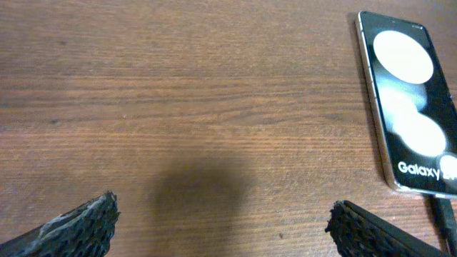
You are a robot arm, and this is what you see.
**Question:** How far forward of the tool tip is the phone at (413, 108), along the tool axis?
(a) 1.8 inches
(b) 3.7 inches
**Answer:** b

**Question:** left or right for the phone at (413, 108)
(a) right
(b) left
**Answer:** a

